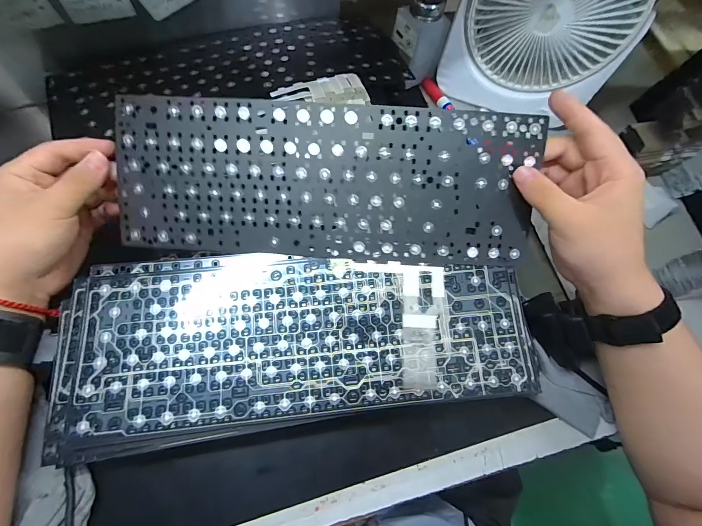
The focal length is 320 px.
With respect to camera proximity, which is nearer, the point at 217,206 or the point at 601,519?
the point at 217,206

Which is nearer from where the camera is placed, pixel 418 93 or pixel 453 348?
pixel 453 348

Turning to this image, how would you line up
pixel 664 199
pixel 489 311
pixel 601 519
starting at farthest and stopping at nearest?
1. pixel 601 519
2. pixel 664 199
3. pixel 489 311

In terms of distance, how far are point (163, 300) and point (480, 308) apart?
0.26 meters

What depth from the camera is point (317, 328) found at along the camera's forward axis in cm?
26.0

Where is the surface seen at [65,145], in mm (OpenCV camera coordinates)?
(-224, -92, 254)

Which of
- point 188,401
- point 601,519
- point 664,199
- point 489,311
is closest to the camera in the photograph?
point 188,401

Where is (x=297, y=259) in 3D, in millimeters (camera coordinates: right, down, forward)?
(-45, -3, 270)

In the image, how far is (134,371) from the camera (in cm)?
24.4

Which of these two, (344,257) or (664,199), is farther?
(664,199)

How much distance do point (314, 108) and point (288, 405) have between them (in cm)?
23.1

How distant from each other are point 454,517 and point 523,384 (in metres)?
0.26

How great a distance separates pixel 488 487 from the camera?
47.2 centimetres

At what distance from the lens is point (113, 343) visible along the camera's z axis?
0.816 ft

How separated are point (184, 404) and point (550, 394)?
32.4 centimetres

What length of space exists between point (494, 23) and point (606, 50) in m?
0.12

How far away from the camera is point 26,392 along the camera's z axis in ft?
0.82

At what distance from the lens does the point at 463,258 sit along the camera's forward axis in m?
0.27

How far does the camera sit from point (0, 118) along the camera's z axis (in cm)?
40.2

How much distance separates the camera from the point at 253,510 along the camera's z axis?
10.01 inches

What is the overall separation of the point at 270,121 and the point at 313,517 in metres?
0.32

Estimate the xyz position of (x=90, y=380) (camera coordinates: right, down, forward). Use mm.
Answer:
(-194, 88, 240)

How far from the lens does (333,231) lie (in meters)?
0.27
